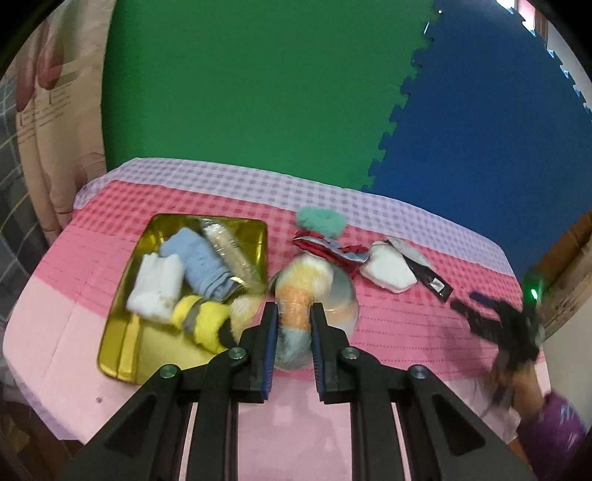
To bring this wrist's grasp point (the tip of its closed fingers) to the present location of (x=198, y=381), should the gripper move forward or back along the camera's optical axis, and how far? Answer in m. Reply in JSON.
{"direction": "back", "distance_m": 0.057}

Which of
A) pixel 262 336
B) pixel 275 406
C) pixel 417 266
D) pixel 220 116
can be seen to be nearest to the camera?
pixel 262 336

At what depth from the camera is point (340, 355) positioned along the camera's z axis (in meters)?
0.084

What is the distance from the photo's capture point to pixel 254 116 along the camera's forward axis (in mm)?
444

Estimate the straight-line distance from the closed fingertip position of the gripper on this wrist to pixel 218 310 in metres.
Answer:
0.123

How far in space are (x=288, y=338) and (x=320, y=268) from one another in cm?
7.0

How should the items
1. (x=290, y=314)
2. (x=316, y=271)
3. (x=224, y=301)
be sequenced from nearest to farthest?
(x=290, y=314)
(x=316, y=271)
(x=224, y=301)

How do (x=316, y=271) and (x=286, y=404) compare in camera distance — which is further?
(x=286, y=404)

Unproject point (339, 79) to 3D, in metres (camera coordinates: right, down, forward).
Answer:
(0.092, -0.364, 0.374)

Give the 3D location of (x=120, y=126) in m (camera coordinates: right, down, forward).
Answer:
(-0.500, -0.360, 0.432)

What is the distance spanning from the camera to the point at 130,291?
21.7cm

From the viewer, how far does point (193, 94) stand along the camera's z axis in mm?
399

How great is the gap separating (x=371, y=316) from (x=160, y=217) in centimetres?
33.8

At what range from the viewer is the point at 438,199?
0.535 metres

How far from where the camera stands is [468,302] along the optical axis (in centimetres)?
37.2

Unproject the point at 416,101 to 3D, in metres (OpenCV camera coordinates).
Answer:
(0.272, -0.340, 0.377)

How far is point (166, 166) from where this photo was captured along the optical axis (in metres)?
0.474

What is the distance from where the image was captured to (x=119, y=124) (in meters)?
0.428

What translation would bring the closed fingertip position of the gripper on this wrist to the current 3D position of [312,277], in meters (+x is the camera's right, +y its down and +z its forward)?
(0.012, -0.017, 0.033)

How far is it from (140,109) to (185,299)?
0.549m

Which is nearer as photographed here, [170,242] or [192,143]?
[170,242]

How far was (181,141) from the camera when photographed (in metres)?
0.481

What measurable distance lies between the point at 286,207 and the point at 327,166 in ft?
0.555

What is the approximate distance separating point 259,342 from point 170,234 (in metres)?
0.275

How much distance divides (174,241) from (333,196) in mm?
359

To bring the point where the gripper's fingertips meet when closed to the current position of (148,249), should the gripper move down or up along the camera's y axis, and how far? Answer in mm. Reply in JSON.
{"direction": "up", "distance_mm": 40}

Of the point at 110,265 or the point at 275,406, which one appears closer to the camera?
the point at 275,406
